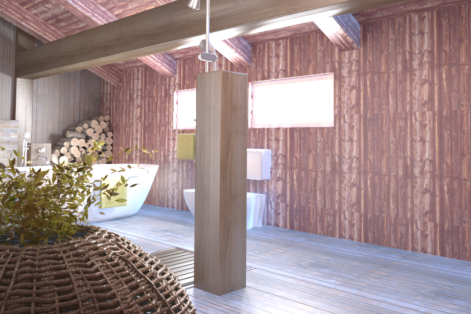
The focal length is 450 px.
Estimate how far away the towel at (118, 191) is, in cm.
544.1
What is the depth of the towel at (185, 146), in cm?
641.4
